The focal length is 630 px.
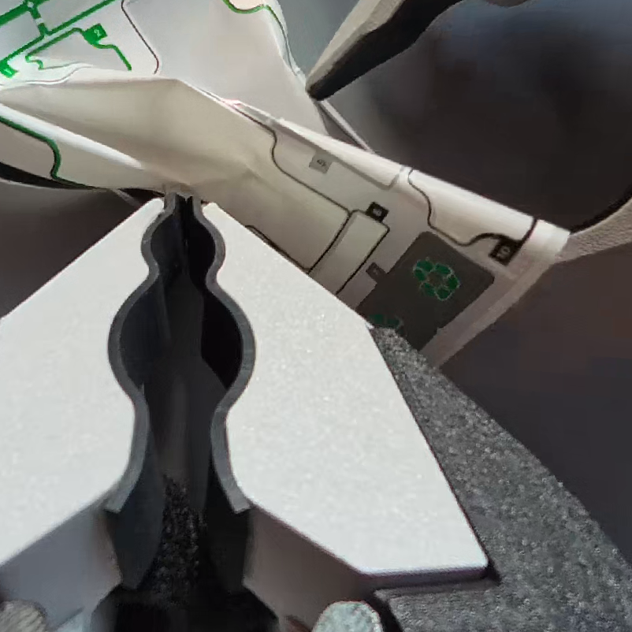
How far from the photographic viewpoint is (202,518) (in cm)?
13.9

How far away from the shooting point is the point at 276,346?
3.75 inches

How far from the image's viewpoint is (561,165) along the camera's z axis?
199 mm

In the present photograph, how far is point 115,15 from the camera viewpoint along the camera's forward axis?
133 mm
